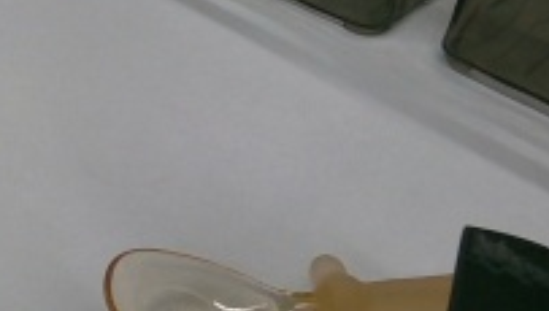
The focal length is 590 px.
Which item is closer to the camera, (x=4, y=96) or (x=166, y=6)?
(x=4, y=96)

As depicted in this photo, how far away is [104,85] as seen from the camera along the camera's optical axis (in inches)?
8.07

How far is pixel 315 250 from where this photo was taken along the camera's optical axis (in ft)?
0.529

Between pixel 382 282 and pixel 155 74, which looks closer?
pixel 382 282

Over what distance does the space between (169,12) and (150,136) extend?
7.3 cm

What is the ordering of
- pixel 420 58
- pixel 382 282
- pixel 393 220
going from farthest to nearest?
pixel 420 58 > pixel 393 220 > pixel 382 282

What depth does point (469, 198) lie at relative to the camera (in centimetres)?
17.9

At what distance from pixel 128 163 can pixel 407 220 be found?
0.082 metres

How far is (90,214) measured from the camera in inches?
6.42

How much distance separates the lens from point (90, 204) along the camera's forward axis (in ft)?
0.545

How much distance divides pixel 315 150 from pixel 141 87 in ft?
0.212

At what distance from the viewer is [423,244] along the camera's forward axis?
0.544 feet

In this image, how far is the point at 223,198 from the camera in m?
0.171

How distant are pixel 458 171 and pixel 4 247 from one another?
0.133 m

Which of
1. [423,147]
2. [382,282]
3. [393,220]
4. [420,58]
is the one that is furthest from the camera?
[420,58]

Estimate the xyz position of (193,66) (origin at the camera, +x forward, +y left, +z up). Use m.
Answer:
(0.216, 0.030, 0.032)

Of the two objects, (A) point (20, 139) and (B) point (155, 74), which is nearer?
(A) point (20, 139)

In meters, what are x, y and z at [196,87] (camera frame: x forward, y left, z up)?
(0.207, 0.028, 0.024)

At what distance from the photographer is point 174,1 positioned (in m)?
0.245

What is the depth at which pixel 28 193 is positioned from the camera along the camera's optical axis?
6.58 inches

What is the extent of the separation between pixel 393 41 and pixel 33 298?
0.158 m

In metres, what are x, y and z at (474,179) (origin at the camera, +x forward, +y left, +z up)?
(0.185, -0.056, -0.008)
